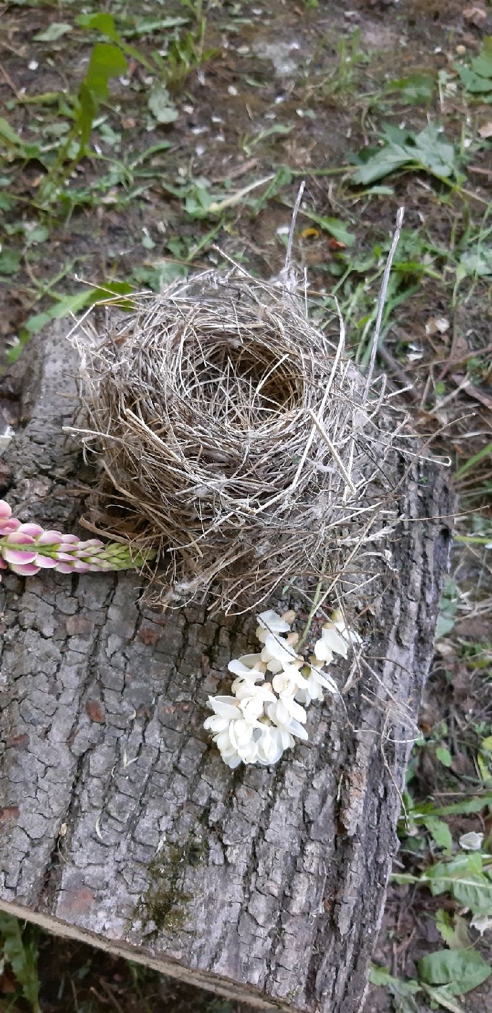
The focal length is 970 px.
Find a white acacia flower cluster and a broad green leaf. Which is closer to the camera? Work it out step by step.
White acacia flower cluster: at (275, 690), depth ≈ 32.7 cm
Broad green leaf: at (408, 154), depth ≈ 56.5 cm
Depths: 32.7 < 56.5
Answer: white acacia flower cluster
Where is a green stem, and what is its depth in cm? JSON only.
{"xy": [313, 607], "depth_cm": 34.6}
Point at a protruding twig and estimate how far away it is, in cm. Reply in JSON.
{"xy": [384, 299], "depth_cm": 37.2}
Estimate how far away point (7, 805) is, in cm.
31.1
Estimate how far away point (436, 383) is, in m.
0.522
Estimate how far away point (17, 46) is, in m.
0.595
